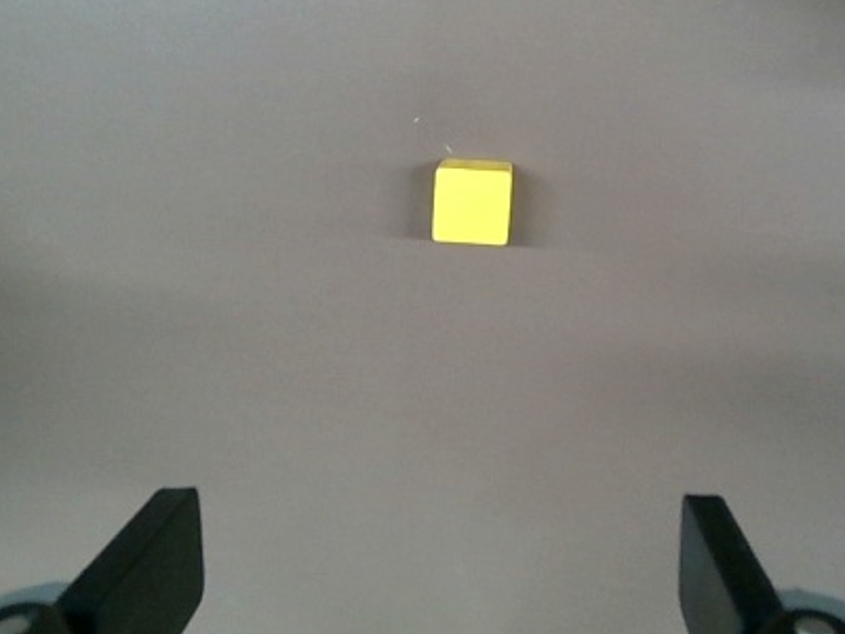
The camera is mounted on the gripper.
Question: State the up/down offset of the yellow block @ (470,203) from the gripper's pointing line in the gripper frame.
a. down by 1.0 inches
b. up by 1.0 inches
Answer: b

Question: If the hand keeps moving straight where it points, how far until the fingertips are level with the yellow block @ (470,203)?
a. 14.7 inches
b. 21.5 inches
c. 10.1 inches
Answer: a

